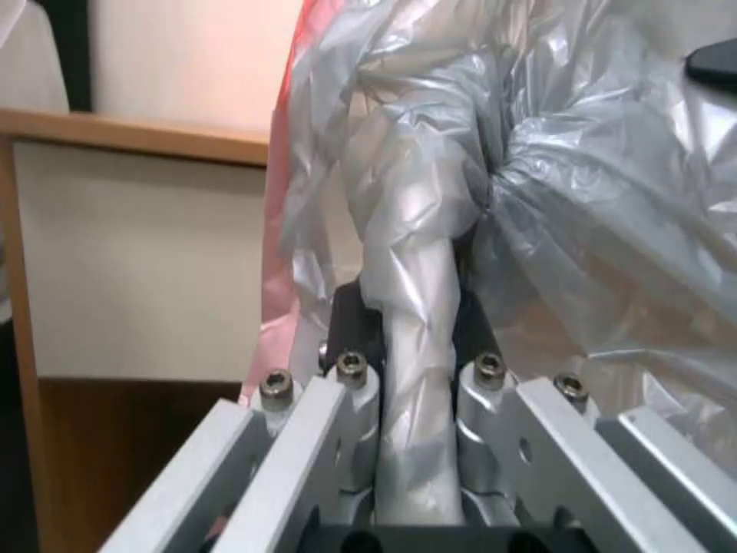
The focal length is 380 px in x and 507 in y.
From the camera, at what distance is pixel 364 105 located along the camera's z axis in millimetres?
131

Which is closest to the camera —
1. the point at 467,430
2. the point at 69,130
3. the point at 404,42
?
the point at 467,430

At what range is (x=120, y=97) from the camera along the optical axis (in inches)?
21.67

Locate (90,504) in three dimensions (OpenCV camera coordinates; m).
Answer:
(-0.296, 0.184, 0.391)

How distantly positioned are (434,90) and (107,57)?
0.607 metres

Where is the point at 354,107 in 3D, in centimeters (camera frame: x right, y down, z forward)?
(-0.5, -4.4, 13.2)

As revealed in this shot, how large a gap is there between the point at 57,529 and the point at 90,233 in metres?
0.229

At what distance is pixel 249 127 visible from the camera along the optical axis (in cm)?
58.7

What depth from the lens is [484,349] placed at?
106 millimetres

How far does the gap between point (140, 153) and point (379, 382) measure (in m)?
0.247

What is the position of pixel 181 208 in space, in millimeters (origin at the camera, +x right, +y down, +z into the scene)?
(-140, -37, 278)

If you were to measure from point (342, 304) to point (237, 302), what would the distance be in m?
0.204

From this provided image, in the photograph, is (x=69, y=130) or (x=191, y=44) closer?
(x=69, y=130)

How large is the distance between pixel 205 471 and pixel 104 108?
63.9cm

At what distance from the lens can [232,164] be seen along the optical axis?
275 mm

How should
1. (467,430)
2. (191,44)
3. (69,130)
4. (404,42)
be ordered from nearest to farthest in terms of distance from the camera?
(467,430), (404,42), (69,130), (191,44)

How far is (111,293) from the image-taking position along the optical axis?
285 mm

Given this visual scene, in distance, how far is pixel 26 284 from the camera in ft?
0.903

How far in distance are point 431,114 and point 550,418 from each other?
0.078m

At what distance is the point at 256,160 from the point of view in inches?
10.62

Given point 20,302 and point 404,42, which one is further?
point 20,302

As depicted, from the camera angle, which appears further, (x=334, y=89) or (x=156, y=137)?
(x=156, y=137)

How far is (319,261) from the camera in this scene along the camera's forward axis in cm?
14.9
